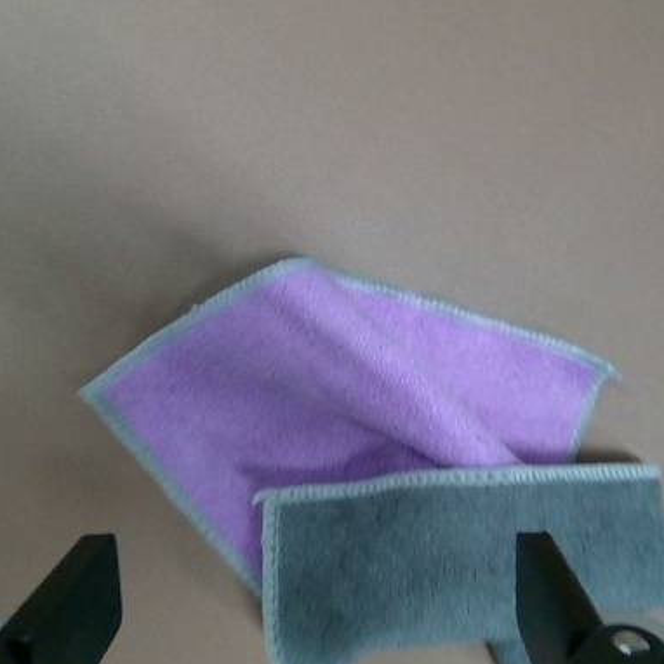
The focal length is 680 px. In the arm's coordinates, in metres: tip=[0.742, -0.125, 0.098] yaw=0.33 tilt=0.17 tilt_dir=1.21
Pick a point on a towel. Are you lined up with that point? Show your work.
Towel: pixel (376, 447)
Going straight down, the gripper lands at: (306, 452)
Error right in the image ≈ 0.026 m
Error up in the image ≈ 0.003 m
Image right, in the arm's axes = (cos(yaw), sin(yaw)) = (cos(0.33), sin(0.33)) = (0.946, 0.324)
Image up, in the arm's axes = (-sin(yaw), cos(yaw)) = (-0.324, 0.946)
Move = error right × image right + error up × image up = 0.026 × (0.946, 0.324) + 0.003 × (-0.324, 0.946) = (0.024, 0.011) m
Goal = tip + move = (0.742, -0.125) + (0.024, 0.011) = (0.766, -0.114) m
Distance to move = √(0.024² + 0.011²) = 0.026 m
Lined up (within 0.02 m)? 0.026 ≥ 0.02, so no
